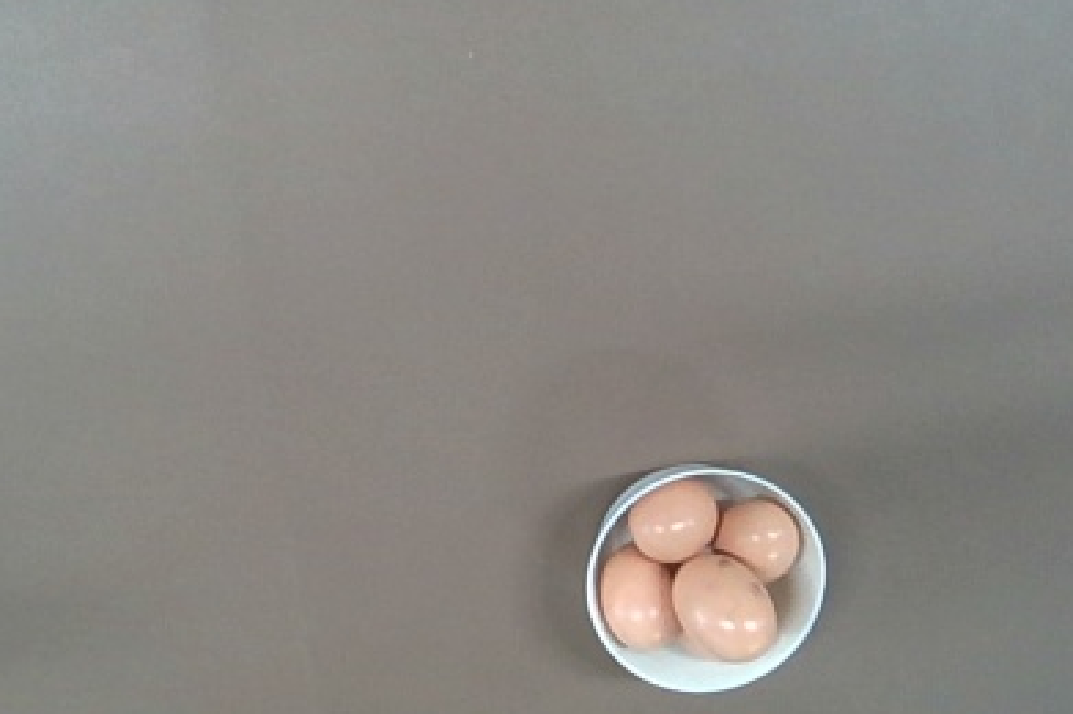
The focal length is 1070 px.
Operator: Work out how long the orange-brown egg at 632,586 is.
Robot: 5.0 centimetres.
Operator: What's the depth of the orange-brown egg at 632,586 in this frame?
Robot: 52.4 centimetres.
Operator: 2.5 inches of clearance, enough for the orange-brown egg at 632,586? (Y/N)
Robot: Y.
